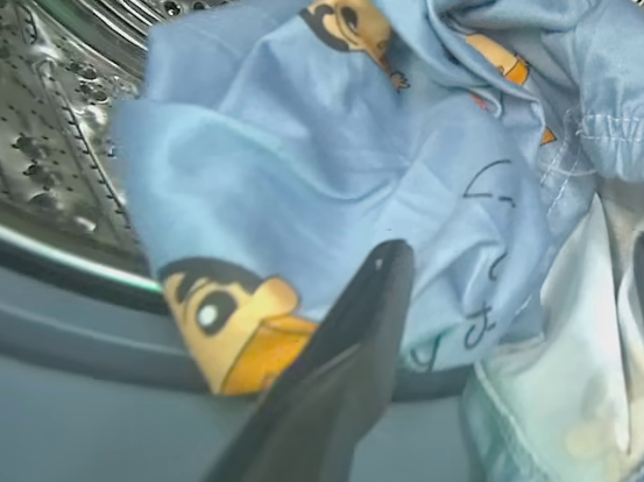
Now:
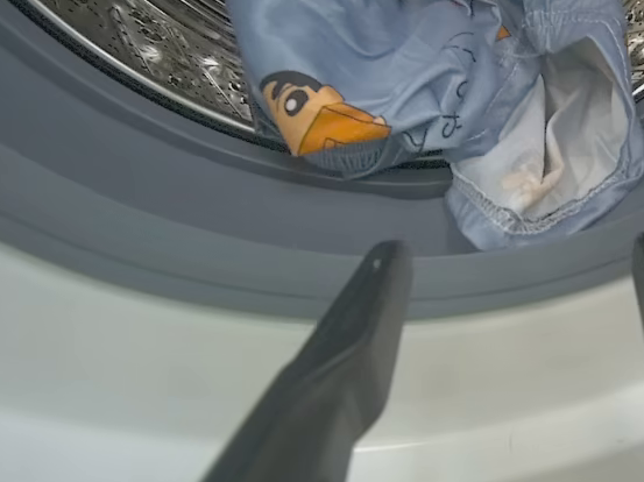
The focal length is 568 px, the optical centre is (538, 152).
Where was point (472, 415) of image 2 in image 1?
out of view
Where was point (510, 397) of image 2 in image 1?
out of view
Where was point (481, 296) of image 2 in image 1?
out of view
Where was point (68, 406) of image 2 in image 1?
out of view
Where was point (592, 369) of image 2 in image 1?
out of view
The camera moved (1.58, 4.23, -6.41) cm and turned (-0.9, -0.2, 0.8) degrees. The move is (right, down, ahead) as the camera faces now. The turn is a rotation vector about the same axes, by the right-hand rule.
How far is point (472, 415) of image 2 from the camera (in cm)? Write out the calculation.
In image 1: out of view, so can't triangulate
Depth by eye ≈ 21.6 cm
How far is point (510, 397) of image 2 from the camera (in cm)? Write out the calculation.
In image 1: out of view, so can't triangulate
Depth by eye ≈ 21.5 cm
